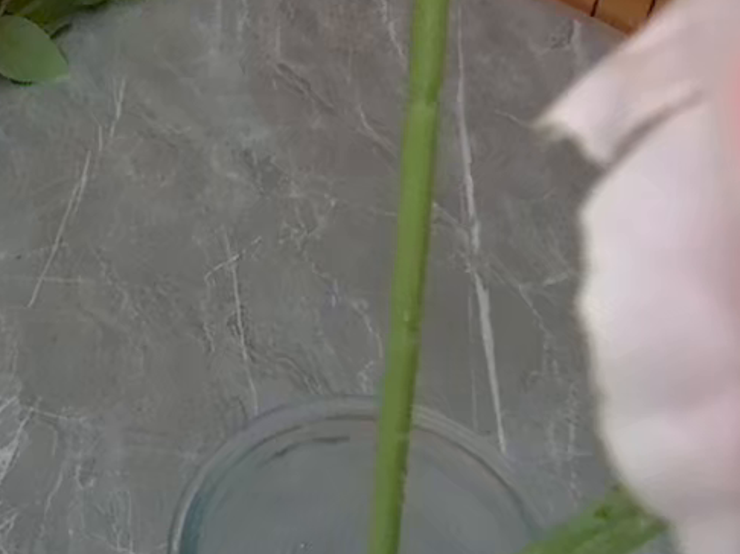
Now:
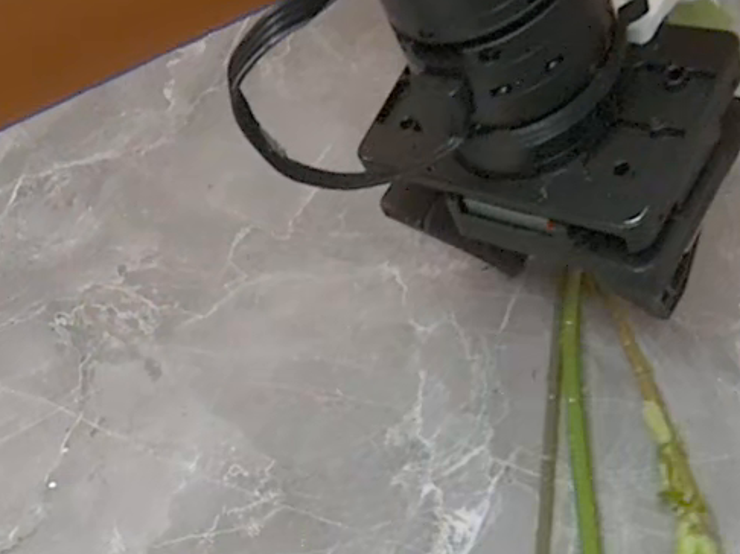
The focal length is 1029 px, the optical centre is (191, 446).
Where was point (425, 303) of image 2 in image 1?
out of view
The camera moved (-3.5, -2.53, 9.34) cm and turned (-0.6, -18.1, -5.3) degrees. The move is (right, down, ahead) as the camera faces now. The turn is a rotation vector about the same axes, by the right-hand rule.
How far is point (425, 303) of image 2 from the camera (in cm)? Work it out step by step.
Same point in image 1: out of view, so can't triangulate
Depth by eye ≈ 41.8 cm
